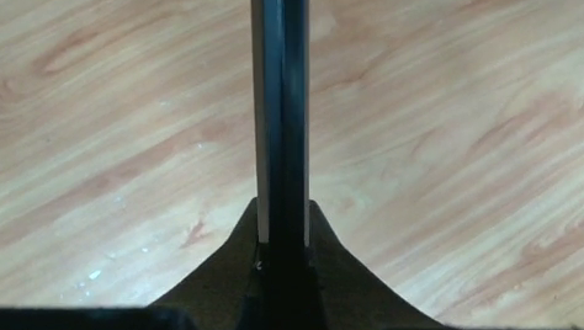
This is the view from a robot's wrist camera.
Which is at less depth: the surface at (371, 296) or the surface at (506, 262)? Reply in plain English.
The surface at (371, 296) is nearer.
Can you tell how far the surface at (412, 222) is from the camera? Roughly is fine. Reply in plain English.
It's about 0.39 m away.
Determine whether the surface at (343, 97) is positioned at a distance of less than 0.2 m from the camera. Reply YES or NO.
NO
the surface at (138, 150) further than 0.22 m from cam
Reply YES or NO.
YES
